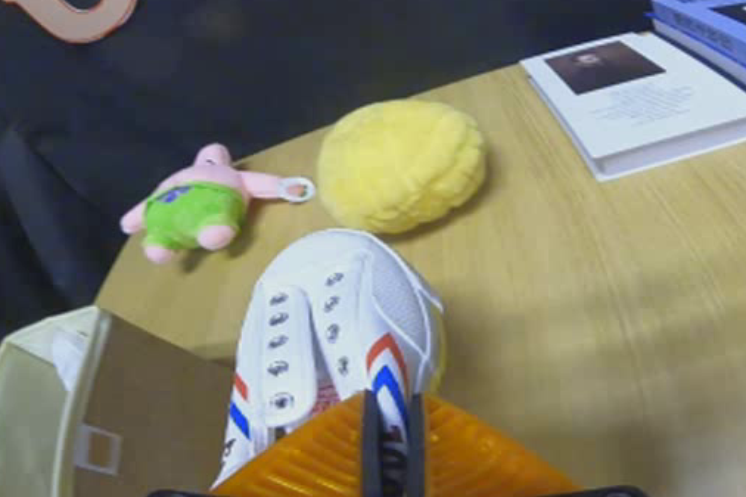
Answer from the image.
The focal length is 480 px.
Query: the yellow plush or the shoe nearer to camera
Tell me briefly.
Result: The shoe, I think.
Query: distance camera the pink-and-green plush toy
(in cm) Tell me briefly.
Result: It's roughly 50.5 centimetres from the lens.
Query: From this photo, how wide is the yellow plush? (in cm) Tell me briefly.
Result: Around 14.6 centimetres across.
